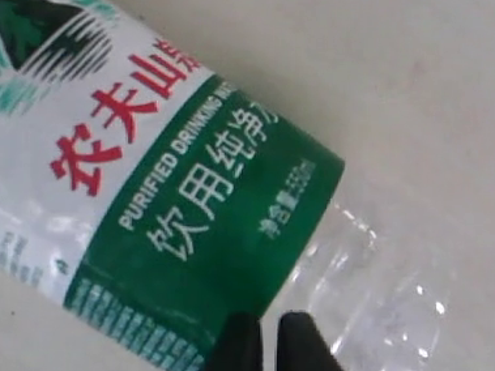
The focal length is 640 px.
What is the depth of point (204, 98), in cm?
14.7
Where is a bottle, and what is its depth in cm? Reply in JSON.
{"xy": [354, 284], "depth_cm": 19.3}
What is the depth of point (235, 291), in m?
0.140
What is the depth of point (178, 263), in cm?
13.9
